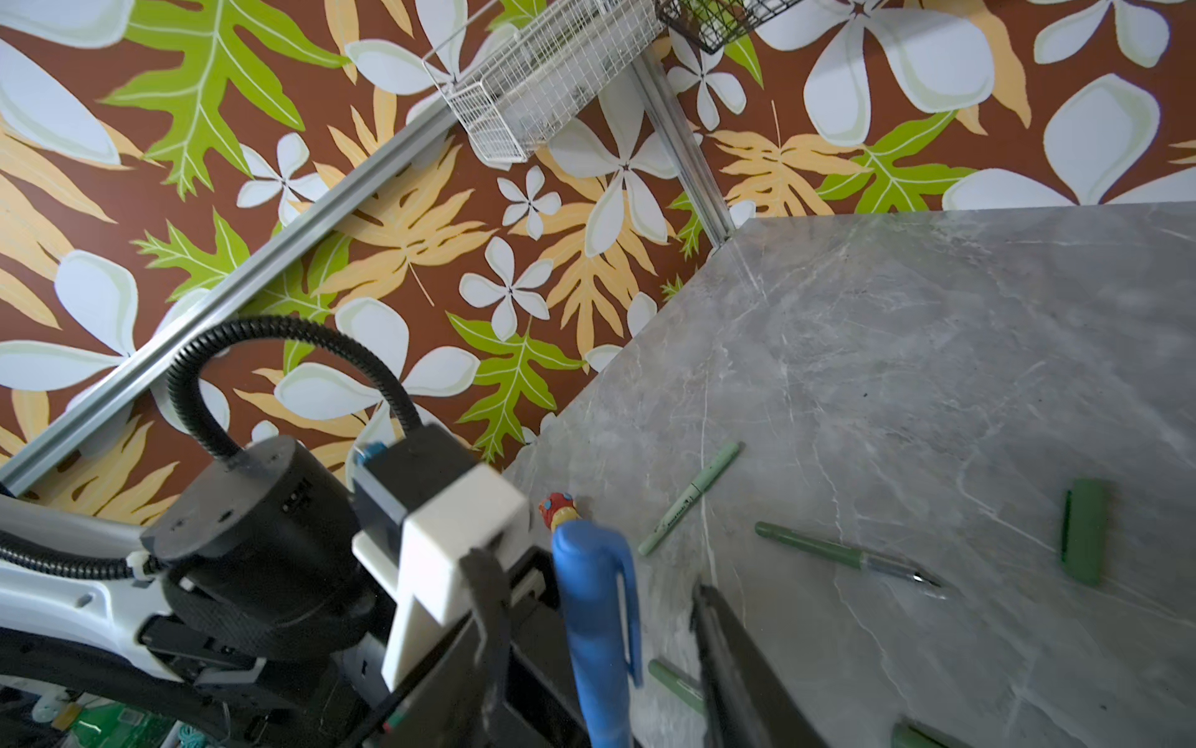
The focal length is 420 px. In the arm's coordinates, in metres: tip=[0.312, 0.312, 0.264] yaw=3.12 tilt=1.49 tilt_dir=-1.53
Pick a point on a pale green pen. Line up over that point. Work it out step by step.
Pale green pen: pixel (689, 499)
Spot straight below the gripper: (592, 612)
Offset right in the picture ≈ -0.048 m (measured in the arm's xy plane; from this camera angle, the point appears right of the landing spot)
Offset up in the picture ≈ 0.230 m
Picture right, in the arm's axes = (cos(yaw), sin(yaw)) = (cos(3.12), sin(3.12)) = (-1.000, 0.022)
Picture up, in the arm's axes = (-sin(yaw), cos(yaw)) = (-0.022, -1.000)
Move = offset right × picture right + offset up × picture up = -0.048 × (-1.000, 0.022) + 0.230 × (-0.022, -1.000) = (0.043, -0.231) m
Target = tip + move = (0.312, 0.312) + (0.043, -0.231) = (0.355, 0.081) m
Length of the move = √(0.043² + (-0.231)²) = 0.235 m
Lined up before the move (within 0.02 m)? 0.235 ≥ 0.02, so no
